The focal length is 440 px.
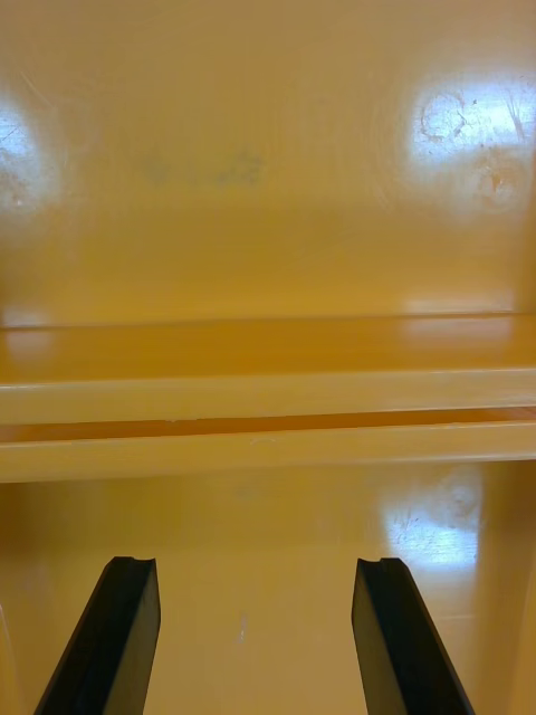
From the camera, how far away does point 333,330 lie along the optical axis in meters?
0.191

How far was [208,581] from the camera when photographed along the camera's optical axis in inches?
9.66

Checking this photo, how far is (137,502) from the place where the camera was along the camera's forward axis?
0.230 meters

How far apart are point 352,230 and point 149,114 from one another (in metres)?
0.097

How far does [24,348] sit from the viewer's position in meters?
0.180

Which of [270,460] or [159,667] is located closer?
[270,460]

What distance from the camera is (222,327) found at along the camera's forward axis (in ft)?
0.648

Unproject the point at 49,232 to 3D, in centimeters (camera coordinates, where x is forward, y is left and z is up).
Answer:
(19.1, 9.1, 5.4)

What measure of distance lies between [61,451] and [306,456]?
0.083 meters

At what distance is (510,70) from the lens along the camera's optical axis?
0.177 m

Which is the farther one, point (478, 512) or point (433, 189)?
point (478, 512)

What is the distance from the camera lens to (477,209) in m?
0.193

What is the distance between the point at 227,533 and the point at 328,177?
185 mm

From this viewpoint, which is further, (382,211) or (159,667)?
(159,667)

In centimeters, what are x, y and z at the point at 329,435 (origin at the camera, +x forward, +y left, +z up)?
(15.0, -2.4, -2.6)

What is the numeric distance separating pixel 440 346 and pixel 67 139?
6.77 inches

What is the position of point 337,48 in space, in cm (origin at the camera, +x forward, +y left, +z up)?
(17.3, -3.1, 12.3)

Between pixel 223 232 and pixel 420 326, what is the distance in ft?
0.313

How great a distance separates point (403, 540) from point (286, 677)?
11.7 cm

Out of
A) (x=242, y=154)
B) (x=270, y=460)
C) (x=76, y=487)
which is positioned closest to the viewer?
(x=270, y=460)

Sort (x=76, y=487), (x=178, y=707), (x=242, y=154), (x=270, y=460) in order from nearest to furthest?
(x=270, y=460) → (x=242, y=154) → (x=76, y=487) → (x=178, y=707)

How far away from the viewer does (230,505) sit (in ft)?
0.761

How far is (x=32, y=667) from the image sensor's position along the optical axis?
0.260m
